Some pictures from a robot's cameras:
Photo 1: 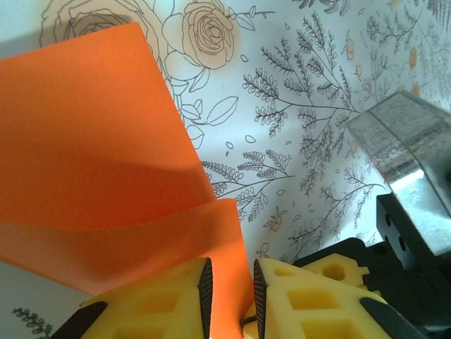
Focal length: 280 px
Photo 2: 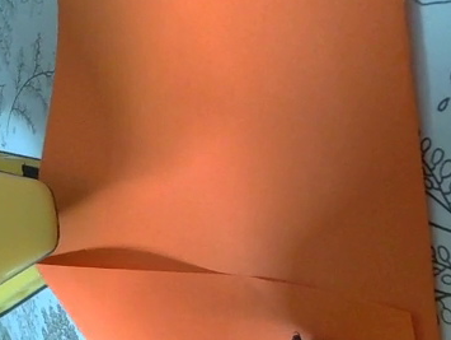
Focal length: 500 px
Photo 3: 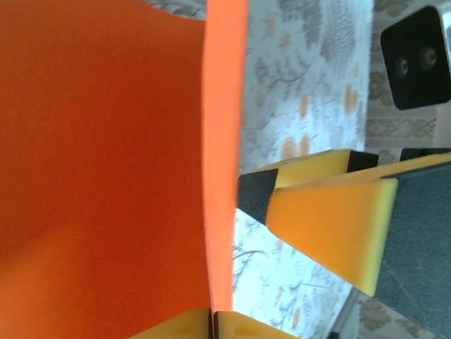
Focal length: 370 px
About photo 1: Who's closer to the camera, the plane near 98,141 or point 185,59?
plane near 98,141
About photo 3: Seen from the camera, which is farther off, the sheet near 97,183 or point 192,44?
point 192,44
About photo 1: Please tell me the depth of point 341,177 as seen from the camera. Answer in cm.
19
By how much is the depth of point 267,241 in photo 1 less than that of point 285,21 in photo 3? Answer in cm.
13
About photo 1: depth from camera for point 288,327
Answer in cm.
5
